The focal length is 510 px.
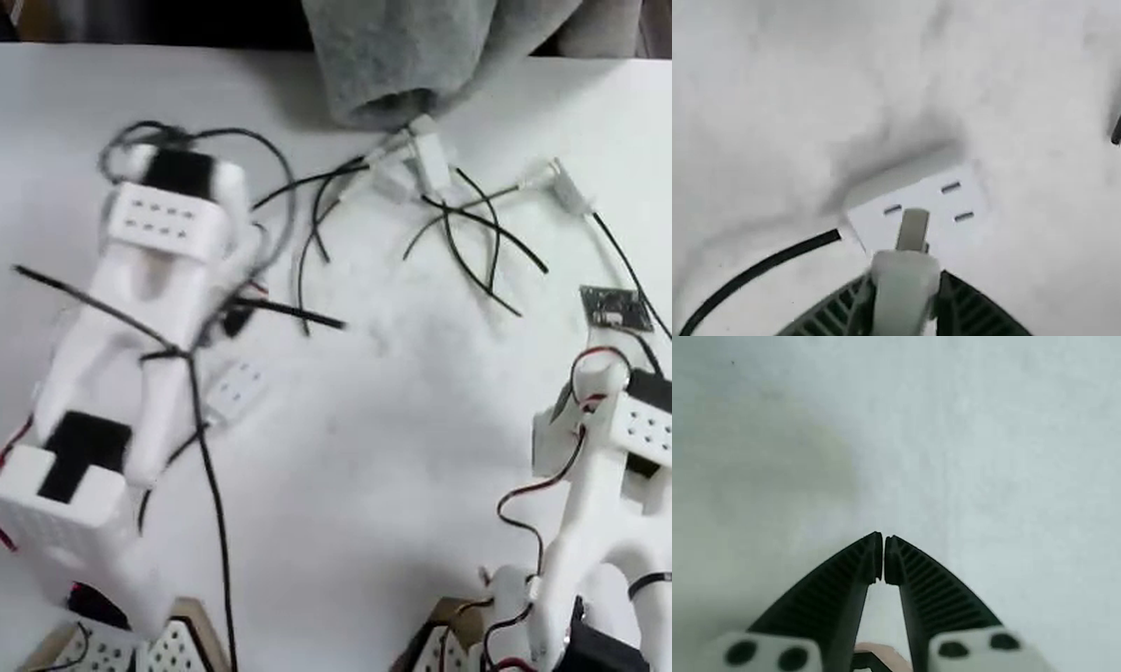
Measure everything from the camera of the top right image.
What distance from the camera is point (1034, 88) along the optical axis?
0.558ft

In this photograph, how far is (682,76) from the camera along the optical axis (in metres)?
0.18

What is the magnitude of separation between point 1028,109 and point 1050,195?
0.116ft

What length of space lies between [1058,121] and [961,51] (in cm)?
4.1

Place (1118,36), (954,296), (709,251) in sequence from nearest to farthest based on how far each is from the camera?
(954,296)
(1118,36)
(709,251)

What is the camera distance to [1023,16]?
0.16 meters

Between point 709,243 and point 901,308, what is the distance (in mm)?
131

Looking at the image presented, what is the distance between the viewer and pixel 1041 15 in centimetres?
15.9

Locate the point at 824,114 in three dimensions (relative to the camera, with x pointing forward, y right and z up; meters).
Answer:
(0.183, -0.025, 0.019)

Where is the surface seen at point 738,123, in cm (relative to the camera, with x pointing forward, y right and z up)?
(18.9, -5.7, 1.6)

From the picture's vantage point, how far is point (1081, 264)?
20.1 centimetres

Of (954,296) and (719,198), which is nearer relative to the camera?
(954,296)

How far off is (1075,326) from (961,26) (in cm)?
13.8

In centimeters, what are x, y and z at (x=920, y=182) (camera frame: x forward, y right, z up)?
(18.6, 0.9, -0.5)

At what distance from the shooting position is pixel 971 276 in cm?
21.1

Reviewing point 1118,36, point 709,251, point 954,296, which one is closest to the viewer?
point 954,296

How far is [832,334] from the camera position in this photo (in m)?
0.11

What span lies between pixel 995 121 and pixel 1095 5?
47mm

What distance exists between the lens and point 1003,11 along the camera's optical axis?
0.524 ft

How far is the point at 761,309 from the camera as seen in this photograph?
0.767 feet

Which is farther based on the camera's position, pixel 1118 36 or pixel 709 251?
pixel 709 251

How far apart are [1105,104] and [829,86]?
93 millimetres
